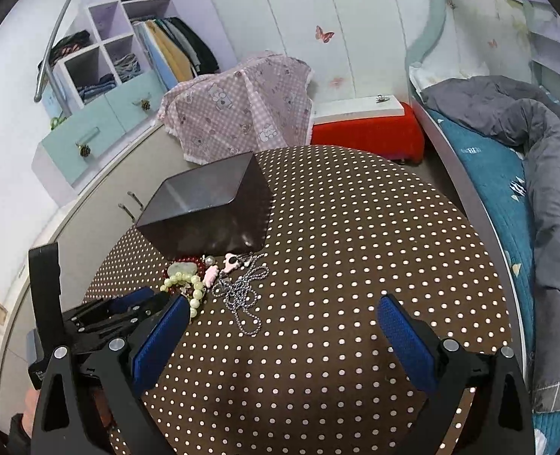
(1) I need the actual distance from the spot at [203, 404] to the spot at [331, 251], not the on-screen one. Use cm.
Solution: about 17.6 cm
(2) Work out how far the spot at [339, 320] is from the camera's viewpoint. Use cm.
Solution: about 16.3 cm
(3) How far does the camera sit from the spot at [413, 371]? Use cm.
Solution: about 6.5 cm
(4) Which is at a greater distance from the camera, the spot at [331, 251] or the spot at [248, 118]?
Solution: the spot at [248, 118]
